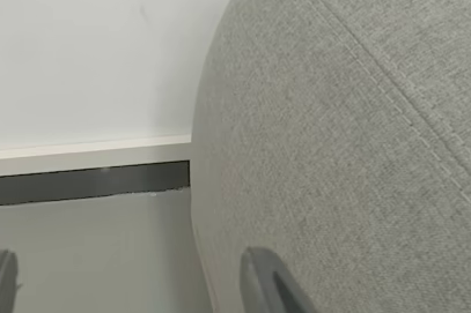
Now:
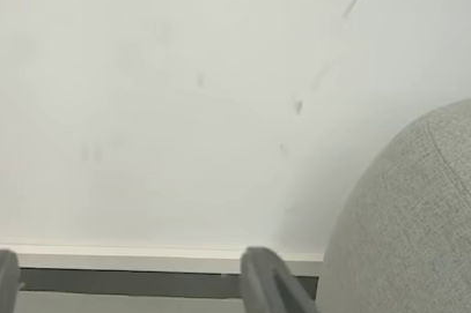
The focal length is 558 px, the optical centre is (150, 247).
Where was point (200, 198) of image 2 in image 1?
[59, 82]
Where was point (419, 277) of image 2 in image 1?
[272, 111]
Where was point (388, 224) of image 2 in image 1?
[241, 62]
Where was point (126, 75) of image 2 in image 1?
out of view
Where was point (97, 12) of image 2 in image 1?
out of view
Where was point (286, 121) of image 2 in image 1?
out of view
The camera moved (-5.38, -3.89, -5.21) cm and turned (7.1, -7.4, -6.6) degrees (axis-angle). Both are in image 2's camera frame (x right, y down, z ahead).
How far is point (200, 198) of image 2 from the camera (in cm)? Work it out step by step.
In image 1: (59, 82)
Lens distortion: small
Corrected for the turn = (59, 82) rotated by (-7.1, 7.4, 6.6) degrees = (148, 151)
Parallax in x = 148 − 200 = -52 px
Pixels from centre = 148 − 150 = -2 px
Depth = (focal length × move right − pixels from centre × move ahead) ÷ parallax = (558 × (-5.38) − (-2) × (-5.21)) ÷ (-52) = (-3002.04 − 10.42) ÷ (-52) = -3012.46 ÷ (-52) = 57.9 cm
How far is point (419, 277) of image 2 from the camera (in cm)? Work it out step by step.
In image 1: (272, 111)
Lens distortion: small
Corrected for the turn = (272, 111) rotated by (-7.1, 7.4, 6.6) degrees = (358, 198)
Parallax in y = 198 − 277 = -79 px
Pixels from centre = 198 − 247 = -49 px
Depth = (focal length × move down − pixels from centre × move ahead) ÷ parallax = (558 × (-3.89) − (-49) × (-5.21)) ÷ (-79) = (-2170.62 − 255.29) ÷ (-79) = -2425.91 ÷ (-79) = 30.7 cm
